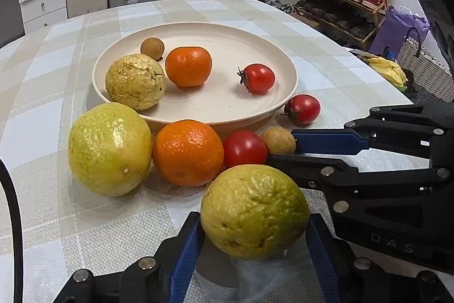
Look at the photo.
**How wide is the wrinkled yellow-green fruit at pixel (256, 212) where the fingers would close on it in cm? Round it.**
5

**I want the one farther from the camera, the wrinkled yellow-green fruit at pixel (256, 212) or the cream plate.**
cream plate

